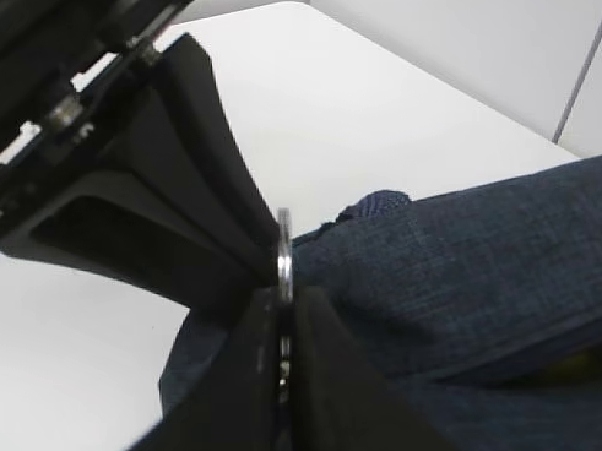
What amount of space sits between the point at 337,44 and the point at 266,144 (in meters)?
0.262

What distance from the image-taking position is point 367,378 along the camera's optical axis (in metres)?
0.085

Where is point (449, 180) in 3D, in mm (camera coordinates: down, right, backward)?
(-41, 136, -554)

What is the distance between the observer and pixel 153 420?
13.52 inches

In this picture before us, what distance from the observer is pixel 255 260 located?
0.175 metres

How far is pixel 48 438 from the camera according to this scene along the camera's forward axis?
0.333 metres

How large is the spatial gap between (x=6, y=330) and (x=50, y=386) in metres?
0.057

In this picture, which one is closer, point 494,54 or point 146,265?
point 146,265

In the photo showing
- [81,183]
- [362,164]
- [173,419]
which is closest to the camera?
[173,419]

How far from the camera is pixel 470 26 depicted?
2.222 ft

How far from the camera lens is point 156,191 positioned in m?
0.152

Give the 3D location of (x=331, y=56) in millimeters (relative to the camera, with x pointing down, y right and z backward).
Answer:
(-214, 39, -756)

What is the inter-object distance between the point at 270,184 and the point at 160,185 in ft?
1.282

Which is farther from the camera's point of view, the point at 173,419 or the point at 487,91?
the point at 487,91

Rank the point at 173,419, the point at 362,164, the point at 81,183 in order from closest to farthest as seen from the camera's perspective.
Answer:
the point at 173,419 → the point at 81,183 → the point at 362,164

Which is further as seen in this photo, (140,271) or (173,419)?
(140,271)

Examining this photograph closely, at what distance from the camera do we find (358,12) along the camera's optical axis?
83.4cm

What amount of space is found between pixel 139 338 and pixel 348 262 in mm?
256

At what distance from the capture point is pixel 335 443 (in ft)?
0.229

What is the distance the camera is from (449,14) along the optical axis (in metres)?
0.697

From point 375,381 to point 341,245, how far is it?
8.5 centimetres

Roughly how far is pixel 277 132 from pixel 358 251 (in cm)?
45.5

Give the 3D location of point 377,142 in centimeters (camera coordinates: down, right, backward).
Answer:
(-8.3, 7.6, -60.3)
